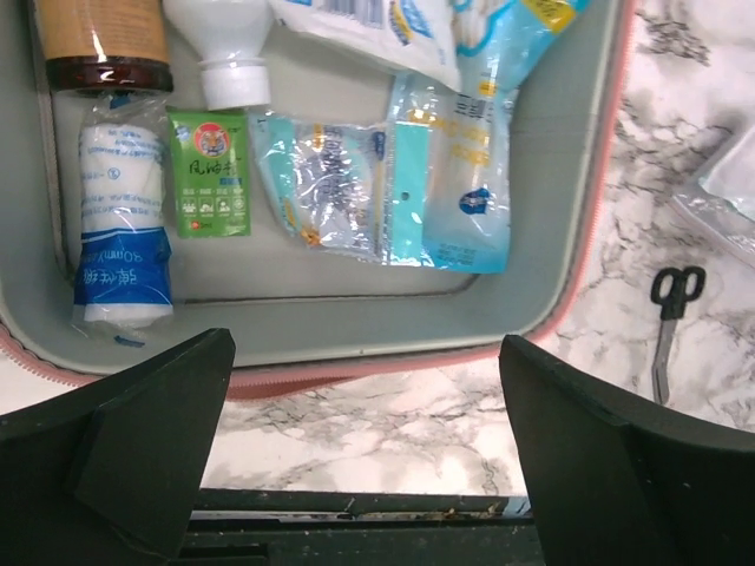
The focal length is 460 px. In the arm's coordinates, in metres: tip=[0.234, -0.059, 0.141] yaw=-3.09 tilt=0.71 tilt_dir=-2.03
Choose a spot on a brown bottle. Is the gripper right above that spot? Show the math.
Brown bottle: at (100, 44)
Where the gripper would land: (284, 269)
Offset right in the image ≈ -0.071 m
Offset up in the image ≈ 0.100 m
Image right, in the arm's axes = (cos(yaw), sin(yaw)) = (cos(-3.09), sin(-3.09)) = (-0.999, -0.052)
Image up, in the arm's axes = (-sin(yaw), cos(yaw)) = (0.052, -0.999)
Move = offset right * image right + offset up * image up = -0.071 * (-0.999, -0.052) + 0.100 * (0.052, -0.999) = (0.076, -0.096) m
Target = tip + move = (0.234, -0.059) + (0.076, -0.096) = (0.310, -0.155) m
Length of the move = sqrt(0.076^2 + (-0.096)^2) = 0.122 m
Lined up (within 0.02 m)? 0.122 >= 0.02, so no
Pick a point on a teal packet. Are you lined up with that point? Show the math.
Teal packet: at (345, 185)
Where the gripper would land: (284, 269)
Offset right in the image ≈ 0.030 m
Offset up in the image ≈ 0.045 m
Image right, in the arm's axes = (cos(yaw), sin(yaw)) = (cos(-3.09), sin(-3.09)) = (-0.999, -0.052)
Image up, in the arm's axes = (-sin(yaw), cos(yaw)) = (0.052, -0.999)
Move = offset right * image right + offset up * image up = 0.030 * (-0.999, -0.052) + 0.045 * (0.052, -0.999) = (-0.028, -0.047) m
Target = tip + move = (0.234, -0.059) + (-0.028, -0.047) = (0.206, -0.106) m
Length of the move = sqrt((-0.028)^2 + (-0.047)^2) = 0.055 m
Lined up (within 0.02 m)? 0.055 >= 0.02, so no
